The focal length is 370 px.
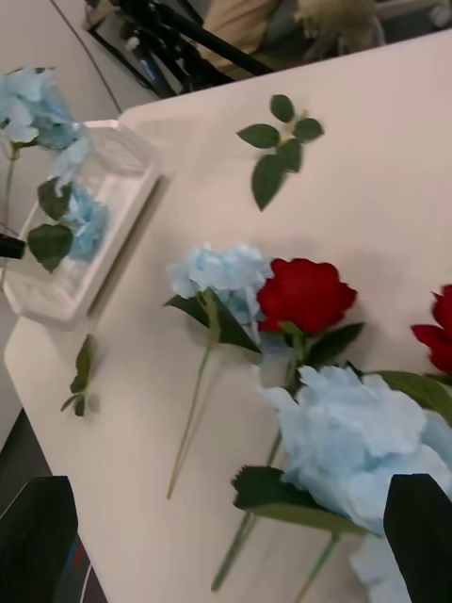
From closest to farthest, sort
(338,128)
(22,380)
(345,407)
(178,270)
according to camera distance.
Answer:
(345,407) → (178,270) → (338,128) → (22,380)

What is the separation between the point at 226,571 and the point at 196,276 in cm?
27.8

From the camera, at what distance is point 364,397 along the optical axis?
8.86 inches

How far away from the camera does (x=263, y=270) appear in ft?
1.204

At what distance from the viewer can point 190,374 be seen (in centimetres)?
46.1

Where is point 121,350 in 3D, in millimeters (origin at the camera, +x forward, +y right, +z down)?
(585, -158, 76)

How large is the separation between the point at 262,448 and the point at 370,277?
19.4 centimetres

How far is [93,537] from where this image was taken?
0.480 metres

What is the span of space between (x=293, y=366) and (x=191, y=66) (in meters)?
1.028

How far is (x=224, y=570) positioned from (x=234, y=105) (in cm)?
63.5

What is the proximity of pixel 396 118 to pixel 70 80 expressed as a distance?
2.275 metres

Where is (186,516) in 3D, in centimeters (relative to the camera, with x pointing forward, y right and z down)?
(39.1, -3.6, 22.8)

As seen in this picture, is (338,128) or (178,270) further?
(338,128)

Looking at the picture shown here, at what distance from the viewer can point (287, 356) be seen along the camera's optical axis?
37.5 centimetres

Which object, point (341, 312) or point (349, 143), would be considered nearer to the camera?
point (341, 312)

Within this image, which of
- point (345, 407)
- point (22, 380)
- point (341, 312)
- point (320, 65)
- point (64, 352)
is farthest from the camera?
point (22, 380)

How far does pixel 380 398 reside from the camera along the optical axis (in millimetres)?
222

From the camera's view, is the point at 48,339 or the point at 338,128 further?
the point at 48,339

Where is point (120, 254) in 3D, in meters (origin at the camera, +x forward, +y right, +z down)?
(0.700, -0.191, -0.091)

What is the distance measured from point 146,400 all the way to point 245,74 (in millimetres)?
1181

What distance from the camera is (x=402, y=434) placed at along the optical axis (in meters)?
0.200

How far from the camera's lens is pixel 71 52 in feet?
6.709

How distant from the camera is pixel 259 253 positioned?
1.233 ft
